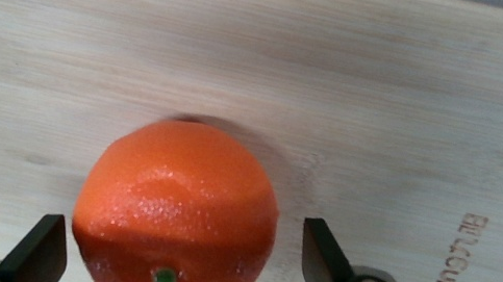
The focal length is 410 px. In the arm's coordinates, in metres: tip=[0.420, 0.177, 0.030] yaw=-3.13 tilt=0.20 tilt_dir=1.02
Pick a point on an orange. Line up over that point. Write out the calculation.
Orange: pixel (176, 215)
Where the gripper would land: (185, 240)
Error right in the image: about 0.003 m
Error up in the image: about 0.031 m
Image right, in the arm's axes = (cos(yaw), sin(yaw)) = (cos(-3.13), sin(-3.13)) = (-1.000, -0.012)
Image up, in the arm's axes = (-sin(yaw), cos(yaw)) = (0.012, -1.000)
Move = error right * image right + error up * image up = 0.003 * (-1.000, -0.012) + 0.031 * (0.012, -1.000) = (-0.003, -0.031) m
Goal = tip + move = (0.420, 0.177) + (-0.003, -0.031) = (0.417, 0.146) m
Distance to move = sqrt((-0.003)^2 + (-0.031)^2) = 0.031 m
Lined up already (within 0.02 m)? 0.031 >= 0.02, so no
